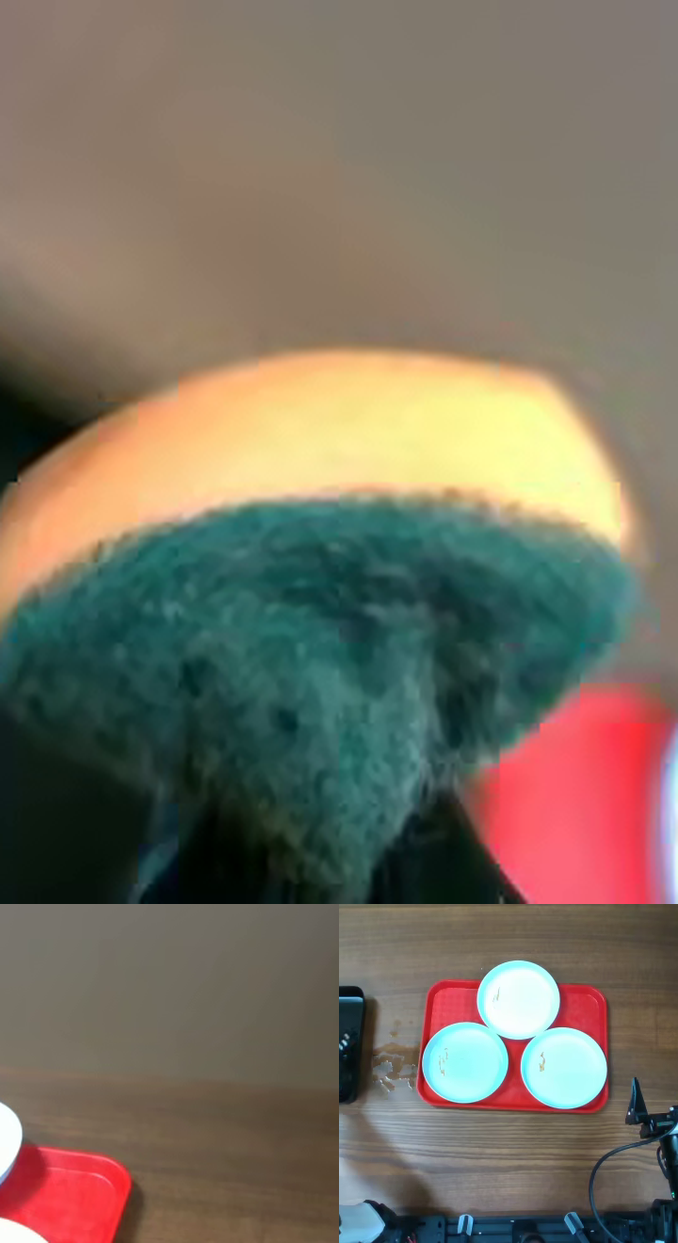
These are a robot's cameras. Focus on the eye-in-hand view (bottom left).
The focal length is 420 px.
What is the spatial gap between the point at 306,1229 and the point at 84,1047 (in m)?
0.396

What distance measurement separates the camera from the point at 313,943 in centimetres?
53.7

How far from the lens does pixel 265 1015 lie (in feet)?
1.898

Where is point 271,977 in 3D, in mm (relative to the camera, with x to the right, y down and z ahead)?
(134, -125, 558)

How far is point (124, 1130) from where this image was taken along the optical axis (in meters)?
0.489

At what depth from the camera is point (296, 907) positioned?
1.712 ft

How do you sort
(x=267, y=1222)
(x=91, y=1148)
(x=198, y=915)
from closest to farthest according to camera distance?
(x=267, y=1222)
(x=91, y=1148)
(x=198, y=915)

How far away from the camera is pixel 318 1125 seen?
0.526 m

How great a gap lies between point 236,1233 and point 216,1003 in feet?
1.059

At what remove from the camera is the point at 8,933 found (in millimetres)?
562

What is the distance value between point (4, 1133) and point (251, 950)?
0.370 metres

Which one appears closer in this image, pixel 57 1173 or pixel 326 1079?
pixel 57 1173

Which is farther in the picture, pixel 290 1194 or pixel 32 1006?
pixel 32 1006

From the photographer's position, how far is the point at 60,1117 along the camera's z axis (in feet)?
1.674

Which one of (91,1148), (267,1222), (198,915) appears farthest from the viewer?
(198,915)

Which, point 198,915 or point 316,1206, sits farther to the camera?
point 198,915

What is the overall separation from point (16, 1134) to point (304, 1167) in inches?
11.63

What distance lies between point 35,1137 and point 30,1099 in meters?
0.095

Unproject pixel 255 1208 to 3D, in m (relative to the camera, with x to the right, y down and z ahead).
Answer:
(0.077, 0.122, 0.378)

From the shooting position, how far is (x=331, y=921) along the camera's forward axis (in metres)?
0.525

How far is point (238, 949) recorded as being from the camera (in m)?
0.547

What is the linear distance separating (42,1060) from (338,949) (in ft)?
1.434

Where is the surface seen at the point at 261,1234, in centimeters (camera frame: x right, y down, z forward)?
(7.7, 13.5, 35.0)
